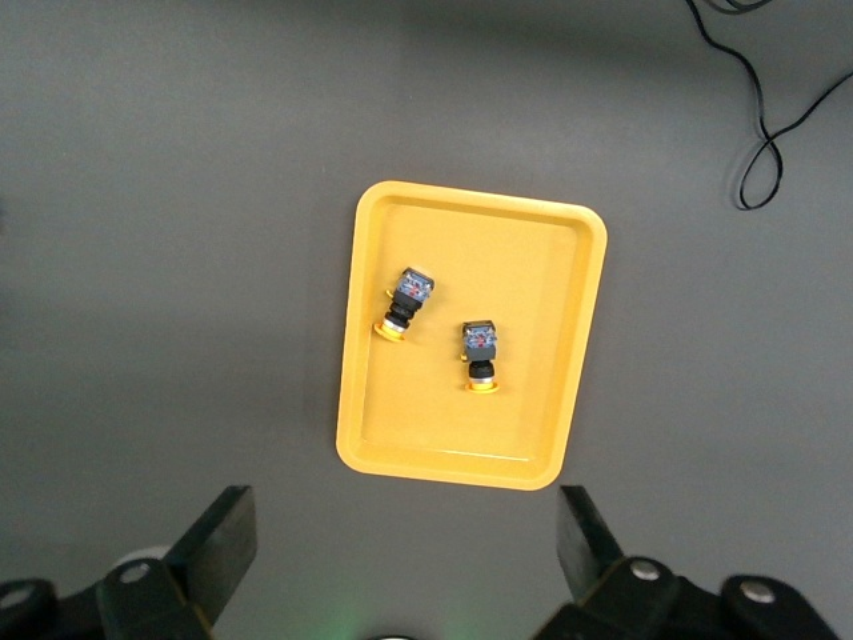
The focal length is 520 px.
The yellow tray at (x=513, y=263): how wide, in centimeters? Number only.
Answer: 26.6
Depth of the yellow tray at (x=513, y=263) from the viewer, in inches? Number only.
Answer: 22.7
